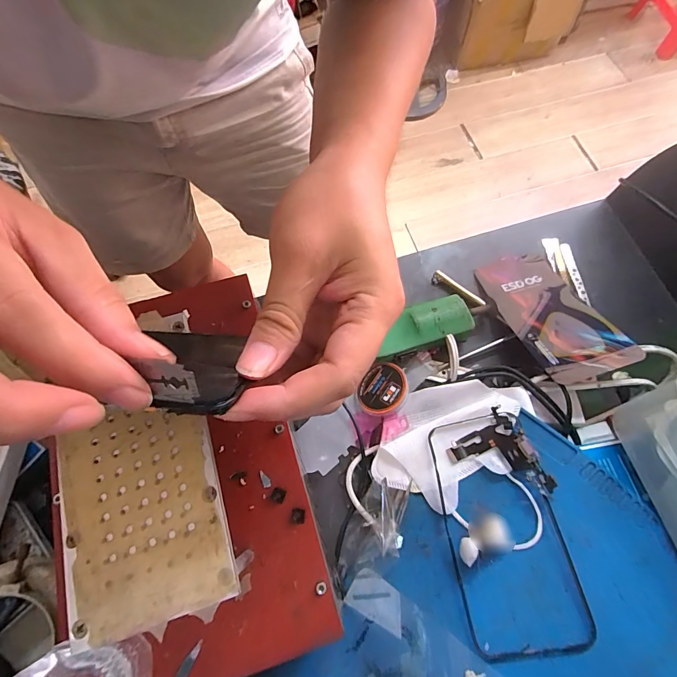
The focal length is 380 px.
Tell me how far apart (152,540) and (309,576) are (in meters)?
0.099

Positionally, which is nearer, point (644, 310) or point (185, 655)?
point (185, 655)

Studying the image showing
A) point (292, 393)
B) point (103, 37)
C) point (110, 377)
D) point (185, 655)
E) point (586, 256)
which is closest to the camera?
point (110, 377)

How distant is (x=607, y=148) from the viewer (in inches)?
61.05

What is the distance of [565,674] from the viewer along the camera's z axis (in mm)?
223

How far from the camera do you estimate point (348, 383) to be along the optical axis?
166 millimetres

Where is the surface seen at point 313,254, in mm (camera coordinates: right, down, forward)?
(-12, -40, 180)

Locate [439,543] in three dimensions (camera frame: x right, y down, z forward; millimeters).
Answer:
(74, 152, 281)

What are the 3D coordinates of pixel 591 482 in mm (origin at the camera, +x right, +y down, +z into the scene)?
(182, 104, 274)

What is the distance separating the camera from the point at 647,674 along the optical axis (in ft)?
0.708

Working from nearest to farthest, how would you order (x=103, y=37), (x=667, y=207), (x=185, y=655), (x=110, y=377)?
(x=110, y=377) < (x=185, y=655) < (x=103, y=37) < (x=667, y=207)

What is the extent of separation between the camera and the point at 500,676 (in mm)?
228

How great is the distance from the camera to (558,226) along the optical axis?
16.86 inches

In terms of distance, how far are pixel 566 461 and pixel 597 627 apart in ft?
0.327

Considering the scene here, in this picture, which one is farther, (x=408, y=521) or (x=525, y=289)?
(x=525, y=289)

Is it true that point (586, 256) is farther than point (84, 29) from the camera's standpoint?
Yes

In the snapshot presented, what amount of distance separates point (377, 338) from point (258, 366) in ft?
0.182

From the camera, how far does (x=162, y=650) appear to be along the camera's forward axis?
0.220 m

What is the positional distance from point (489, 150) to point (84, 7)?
1585 millimetres

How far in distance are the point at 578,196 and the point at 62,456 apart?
1.705m

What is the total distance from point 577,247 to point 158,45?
1.405 feet

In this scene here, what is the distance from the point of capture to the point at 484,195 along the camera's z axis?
1.437 m

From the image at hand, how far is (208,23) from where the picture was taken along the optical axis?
255 millimetres
